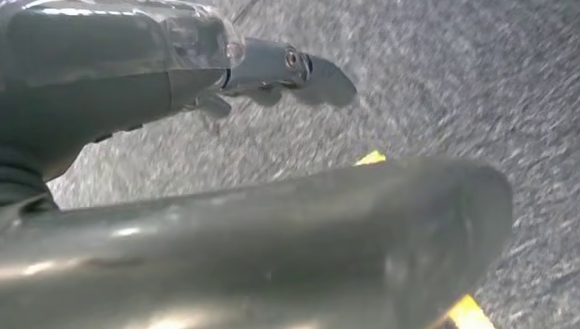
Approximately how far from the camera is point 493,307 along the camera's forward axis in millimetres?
506

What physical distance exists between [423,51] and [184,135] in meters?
0.514

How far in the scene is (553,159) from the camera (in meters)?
0.496

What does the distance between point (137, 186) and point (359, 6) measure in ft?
2.067

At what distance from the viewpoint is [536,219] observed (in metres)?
0.497

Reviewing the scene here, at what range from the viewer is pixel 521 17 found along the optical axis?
20.82 inches

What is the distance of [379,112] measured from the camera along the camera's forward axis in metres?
0.595

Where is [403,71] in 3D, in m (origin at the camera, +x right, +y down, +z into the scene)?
(0.192, -0.157, 0.587)

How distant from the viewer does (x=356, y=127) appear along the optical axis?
607mm

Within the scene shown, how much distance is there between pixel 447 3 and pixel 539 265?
42.7 cm

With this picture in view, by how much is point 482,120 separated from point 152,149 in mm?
680

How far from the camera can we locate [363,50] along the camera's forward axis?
2.026 feet

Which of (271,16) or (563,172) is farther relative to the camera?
(271,16)

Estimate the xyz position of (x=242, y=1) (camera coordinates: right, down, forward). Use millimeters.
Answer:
(-101, -346, 721)

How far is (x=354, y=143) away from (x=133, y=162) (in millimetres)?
544

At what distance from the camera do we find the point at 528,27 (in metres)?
0.524

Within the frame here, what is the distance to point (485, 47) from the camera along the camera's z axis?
54.3 cm

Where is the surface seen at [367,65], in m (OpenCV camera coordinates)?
(0.136, -0.176, 0.611)

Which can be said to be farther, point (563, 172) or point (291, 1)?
point (291, 1)

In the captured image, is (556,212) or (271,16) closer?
(556,212)

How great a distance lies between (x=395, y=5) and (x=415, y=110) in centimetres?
19.1
